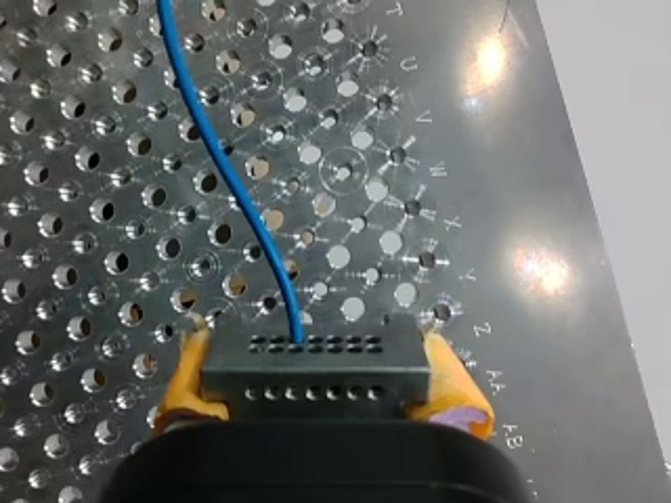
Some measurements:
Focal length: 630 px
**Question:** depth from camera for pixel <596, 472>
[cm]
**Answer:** 22.8

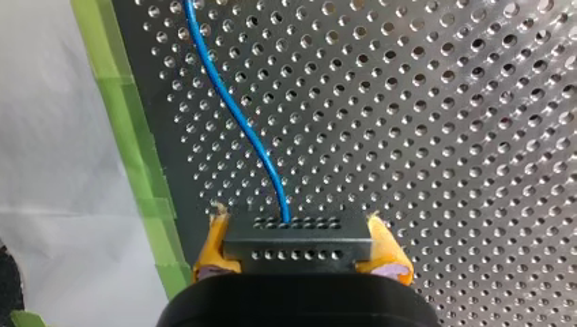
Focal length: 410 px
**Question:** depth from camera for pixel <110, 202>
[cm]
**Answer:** 45.3

